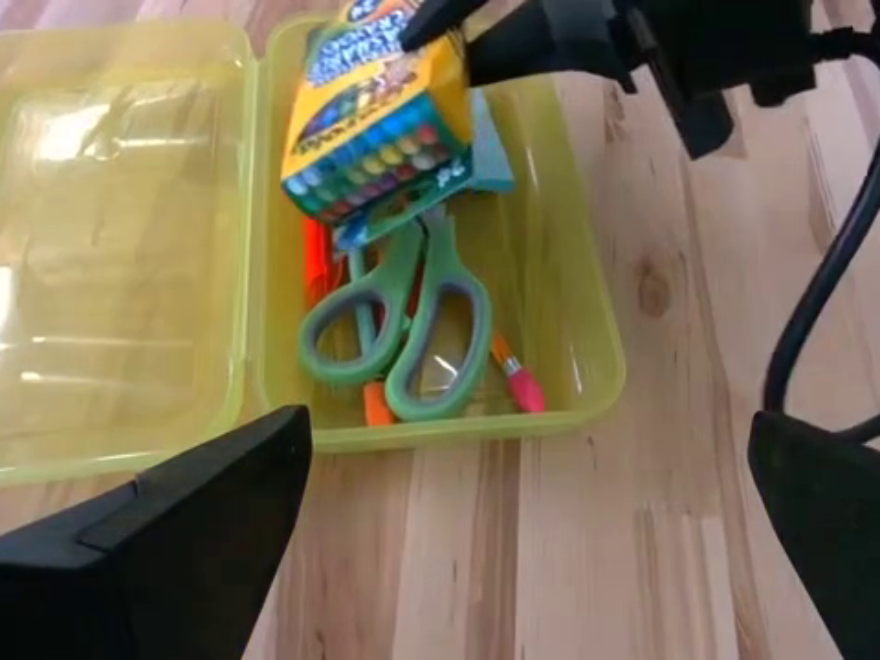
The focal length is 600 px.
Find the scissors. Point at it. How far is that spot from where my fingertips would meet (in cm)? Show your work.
Where the fingertips would meet: pixel (545, 438), depth ~ 11.0 cm
Scissors: pixel (422, 239), depth ~ 26.6 cm
Ahead = object depth - fingertip depth = 26.6 - 11.0 = 15.6 cm
Right of the fingertips ~ -4.0 cm
Down from the fingertips ~ -6.2 cm
Straight-line distance = sqrt(ahead**2 + right**2 + down**2) = sqrt(15.6**2 + (-4.0)**2 + (-6.2)**2) = 17.3 cm
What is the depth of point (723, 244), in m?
0.319
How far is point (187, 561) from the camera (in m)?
0.069
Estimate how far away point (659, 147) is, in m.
0.344
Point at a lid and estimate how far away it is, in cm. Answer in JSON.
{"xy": [76, 200], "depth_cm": 26.7}
